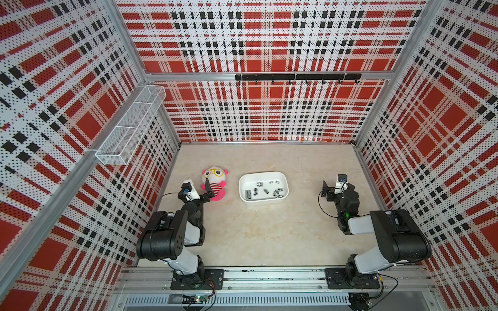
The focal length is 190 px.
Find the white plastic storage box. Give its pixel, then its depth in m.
(254, 186), 1.017 m
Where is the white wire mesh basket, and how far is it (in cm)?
(118, 149), 69.4 cm
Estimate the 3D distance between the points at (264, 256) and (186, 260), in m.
0.349
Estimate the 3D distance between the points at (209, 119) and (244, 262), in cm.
80.3
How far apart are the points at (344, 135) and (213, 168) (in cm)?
85.9
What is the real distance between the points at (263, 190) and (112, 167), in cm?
65.9
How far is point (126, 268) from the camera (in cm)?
79.3
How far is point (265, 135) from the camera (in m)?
1.280
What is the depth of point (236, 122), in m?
1.179
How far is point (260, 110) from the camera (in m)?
1.110
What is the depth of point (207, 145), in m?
1.267
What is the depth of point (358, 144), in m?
1.254
